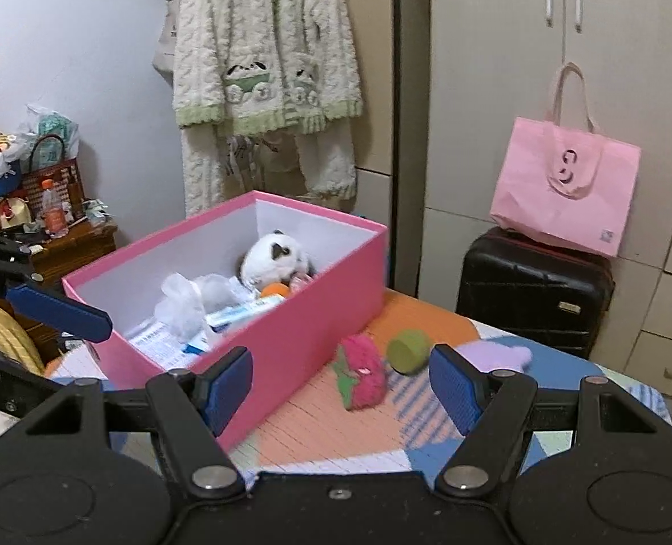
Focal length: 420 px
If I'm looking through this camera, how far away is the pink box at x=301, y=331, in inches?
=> 14.7
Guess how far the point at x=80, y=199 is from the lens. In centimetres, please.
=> 117.6
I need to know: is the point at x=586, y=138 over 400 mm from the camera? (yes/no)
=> yes
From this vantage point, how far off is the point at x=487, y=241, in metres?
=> 0.971
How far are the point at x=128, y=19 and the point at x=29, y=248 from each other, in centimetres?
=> 90.3
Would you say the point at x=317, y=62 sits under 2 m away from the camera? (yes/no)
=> yes
